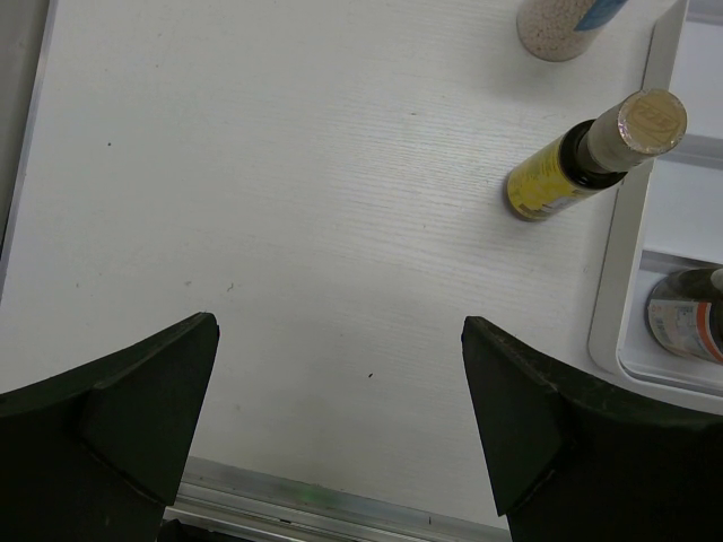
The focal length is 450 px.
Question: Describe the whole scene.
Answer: Two dark gripper fingers reach over a pale surface with a faint wood grain. Toward the upper right stand a container with a yellow label and, partly cut off, another holding pale grains. A white divided tray along the right edge has a dark container with an orange and white label in it.

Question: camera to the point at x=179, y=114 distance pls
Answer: about 349 mm

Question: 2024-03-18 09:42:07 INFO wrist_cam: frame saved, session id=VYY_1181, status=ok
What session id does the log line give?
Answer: VYY_1181

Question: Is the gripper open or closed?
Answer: Open

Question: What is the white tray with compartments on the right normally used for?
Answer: Holding and sorting items

